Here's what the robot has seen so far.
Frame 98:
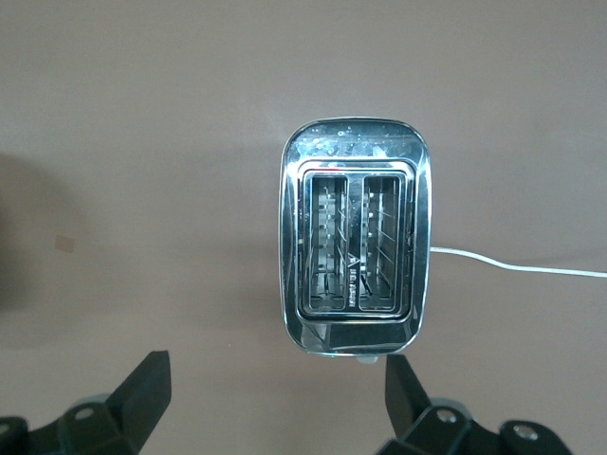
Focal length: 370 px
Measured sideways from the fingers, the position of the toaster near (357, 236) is 65 millimetres right.
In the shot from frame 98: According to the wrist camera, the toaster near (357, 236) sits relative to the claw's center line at 27 millimetres up.
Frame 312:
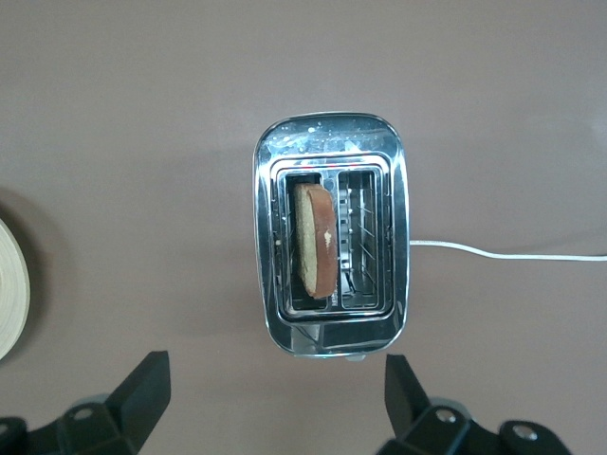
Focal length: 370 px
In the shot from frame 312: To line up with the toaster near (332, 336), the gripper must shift right.
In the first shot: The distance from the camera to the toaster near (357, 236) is 374 millimetres.
